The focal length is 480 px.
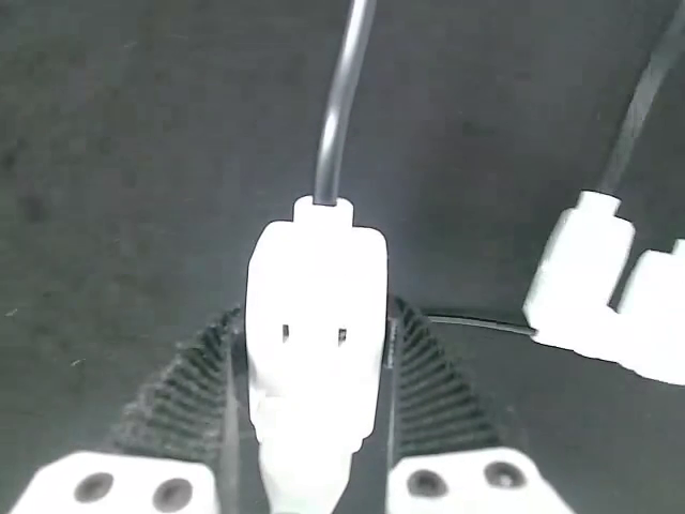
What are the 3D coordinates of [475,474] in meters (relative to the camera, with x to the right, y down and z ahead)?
(0.021, 0.034, 0.074)

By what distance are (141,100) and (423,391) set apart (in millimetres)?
146

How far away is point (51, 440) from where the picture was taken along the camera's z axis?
210mm

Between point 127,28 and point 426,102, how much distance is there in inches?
4.32

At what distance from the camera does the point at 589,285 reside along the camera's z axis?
0.615 ft

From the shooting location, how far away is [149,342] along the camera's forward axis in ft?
0.659

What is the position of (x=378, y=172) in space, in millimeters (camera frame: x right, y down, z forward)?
(16, -30, 189)

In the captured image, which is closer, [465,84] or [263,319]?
[263,319]

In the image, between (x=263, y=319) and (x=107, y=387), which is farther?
(x=107, y=387)

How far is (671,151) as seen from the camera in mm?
193

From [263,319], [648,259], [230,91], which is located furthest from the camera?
[648,259]

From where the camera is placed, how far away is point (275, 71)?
0.177 metres

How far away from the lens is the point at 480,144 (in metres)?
0.188

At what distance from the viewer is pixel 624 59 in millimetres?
183

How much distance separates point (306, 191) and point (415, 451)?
4.85 inches

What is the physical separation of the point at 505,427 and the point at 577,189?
5.44 inches

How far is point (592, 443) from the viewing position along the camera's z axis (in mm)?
223

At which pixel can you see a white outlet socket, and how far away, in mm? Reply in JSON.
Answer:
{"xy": [316, 322], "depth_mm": 116}
